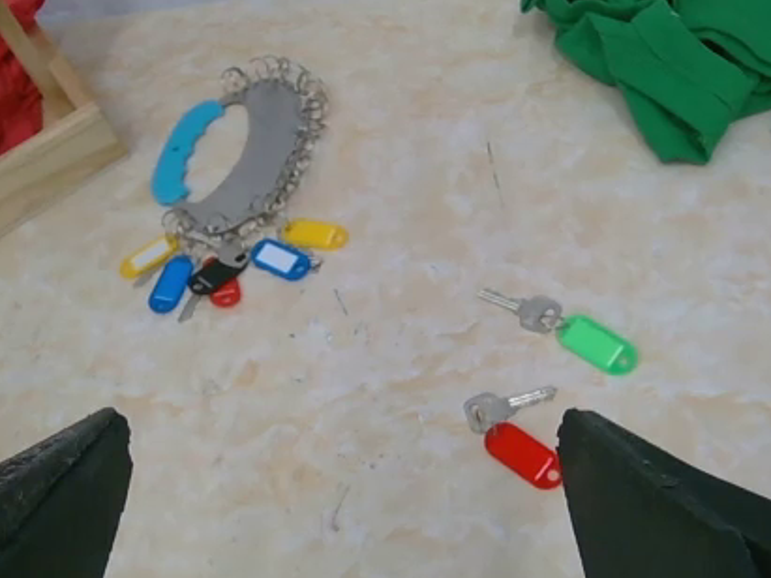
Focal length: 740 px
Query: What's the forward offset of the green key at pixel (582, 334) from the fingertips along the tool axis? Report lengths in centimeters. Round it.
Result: 19 cm more.
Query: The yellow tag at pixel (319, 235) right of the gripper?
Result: No.
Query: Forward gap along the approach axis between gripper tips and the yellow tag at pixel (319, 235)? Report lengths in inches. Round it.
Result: It's 12 in.
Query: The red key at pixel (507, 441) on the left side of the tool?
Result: No.
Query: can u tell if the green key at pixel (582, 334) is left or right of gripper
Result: Pretty sure it's right.
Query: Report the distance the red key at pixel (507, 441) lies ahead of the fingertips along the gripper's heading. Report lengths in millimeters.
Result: 131 mm in the pointing direction.
